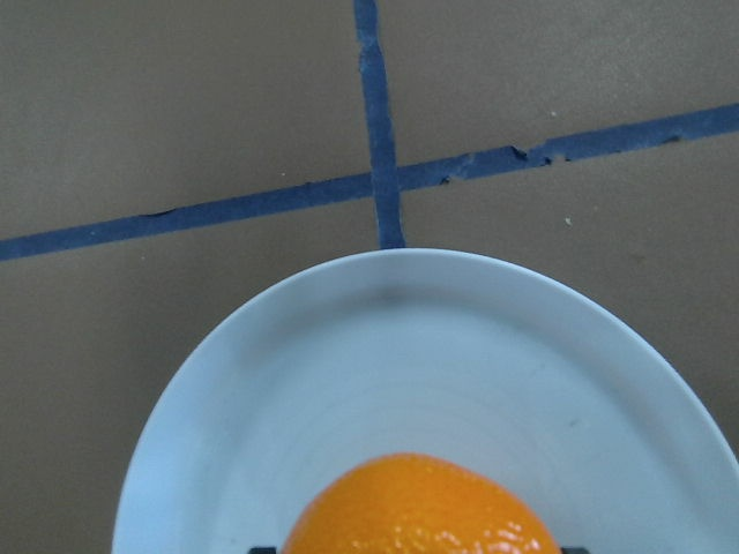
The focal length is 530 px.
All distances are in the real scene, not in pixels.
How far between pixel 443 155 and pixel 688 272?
0.090 metres

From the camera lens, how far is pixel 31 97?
252 mm

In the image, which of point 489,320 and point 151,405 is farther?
point 151,405

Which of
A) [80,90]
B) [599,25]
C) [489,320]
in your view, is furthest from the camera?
[80,90]

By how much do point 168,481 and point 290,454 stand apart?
0.144ft

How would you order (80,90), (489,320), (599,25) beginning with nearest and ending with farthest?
(489,320), (599,25), (80,90)

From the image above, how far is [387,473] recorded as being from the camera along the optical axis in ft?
0.466

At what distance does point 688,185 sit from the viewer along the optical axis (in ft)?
0.571

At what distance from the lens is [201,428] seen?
0.611 feet

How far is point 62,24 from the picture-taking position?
0.846ft

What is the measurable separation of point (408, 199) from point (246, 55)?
0.323 ft

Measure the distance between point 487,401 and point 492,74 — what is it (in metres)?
0.119

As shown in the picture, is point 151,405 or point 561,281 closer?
point 561,281

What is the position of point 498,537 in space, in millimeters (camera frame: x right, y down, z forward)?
(31, 63, 129)

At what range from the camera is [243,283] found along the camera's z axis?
0.670 feet

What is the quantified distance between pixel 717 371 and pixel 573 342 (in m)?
0.043

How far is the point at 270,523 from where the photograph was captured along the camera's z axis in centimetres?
17.9

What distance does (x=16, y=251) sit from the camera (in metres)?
0.233

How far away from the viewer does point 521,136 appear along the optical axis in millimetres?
191

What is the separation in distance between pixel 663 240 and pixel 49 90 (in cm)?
26.8

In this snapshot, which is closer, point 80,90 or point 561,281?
point 561,281

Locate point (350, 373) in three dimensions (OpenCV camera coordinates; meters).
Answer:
(-0.007, 0.034, 0.183)

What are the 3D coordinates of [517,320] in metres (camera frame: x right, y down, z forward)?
(0.046, 0.014, 0.169)
